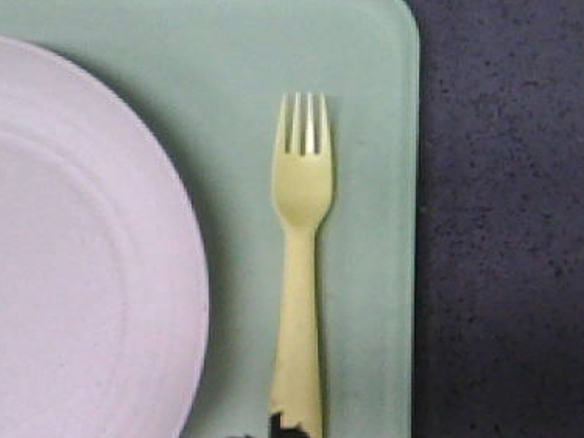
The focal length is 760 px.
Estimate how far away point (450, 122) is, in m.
0.320
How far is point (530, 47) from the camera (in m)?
0.323
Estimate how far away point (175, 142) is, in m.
0.325
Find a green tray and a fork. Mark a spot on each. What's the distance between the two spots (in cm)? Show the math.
Green tray: at (201, 47), depth ≈ 33.0 cm
Fork: at (302, 155), depth ≈ 31.8 cm
Offset across the image ≈ 6.4 cm
Depth offset = 33.0 − 31.8 = 1.2 cm
Distance = √(offset across the image² + depth offset²) = √(6.4² + 1.2²) = 6.5 cm
